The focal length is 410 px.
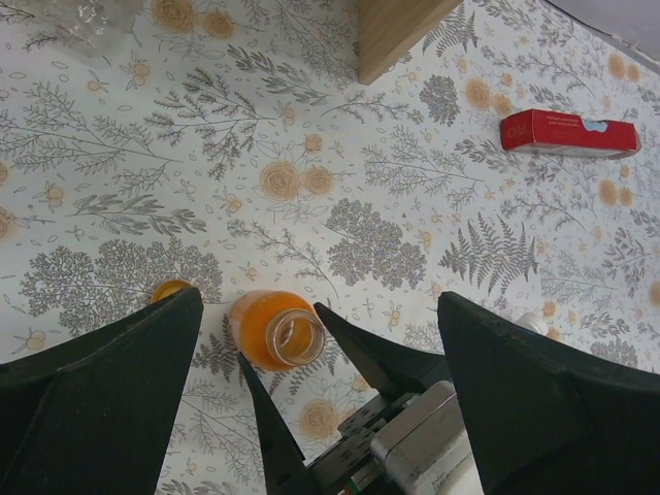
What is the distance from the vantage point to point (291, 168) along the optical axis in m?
0.40

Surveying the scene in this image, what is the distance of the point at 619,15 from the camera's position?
0.60m

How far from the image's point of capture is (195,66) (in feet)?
1.23

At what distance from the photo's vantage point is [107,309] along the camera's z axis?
1.099ft

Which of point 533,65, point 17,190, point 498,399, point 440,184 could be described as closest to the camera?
point 498,399

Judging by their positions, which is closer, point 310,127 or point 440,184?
point 310,127

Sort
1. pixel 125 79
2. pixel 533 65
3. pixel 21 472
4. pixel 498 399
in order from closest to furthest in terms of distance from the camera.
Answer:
1. pixel 21 472
2. pixel 498 399
3. pixel 125 79
4. pixel 533 65

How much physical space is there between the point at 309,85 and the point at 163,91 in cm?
14.4

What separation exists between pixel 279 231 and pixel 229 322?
0.325 feet

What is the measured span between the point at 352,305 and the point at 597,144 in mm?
384

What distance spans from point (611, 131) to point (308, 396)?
50.4cm

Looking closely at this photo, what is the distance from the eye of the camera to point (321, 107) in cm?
42.0

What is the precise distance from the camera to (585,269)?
0.56m

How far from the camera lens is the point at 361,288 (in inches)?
16.69

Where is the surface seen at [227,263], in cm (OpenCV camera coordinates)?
(-8.7, 1.1, 37.4)

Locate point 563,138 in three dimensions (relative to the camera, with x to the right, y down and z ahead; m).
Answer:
(0.294, -0.137, 0.488)

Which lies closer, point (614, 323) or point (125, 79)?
point (125, 79)

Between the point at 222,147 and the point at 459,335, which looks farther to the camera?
the point at 222,147

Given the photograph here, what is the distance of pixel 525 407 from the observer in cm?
9.0

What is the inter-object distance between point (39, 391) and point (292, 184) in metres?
0.35

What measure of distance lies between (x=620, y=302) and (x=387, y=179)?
414 mm

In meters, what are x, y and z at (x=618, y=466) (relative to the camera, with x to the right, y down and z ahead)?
(0.048, 0.035, 0.064)

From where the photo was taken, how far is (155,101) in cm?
35.9
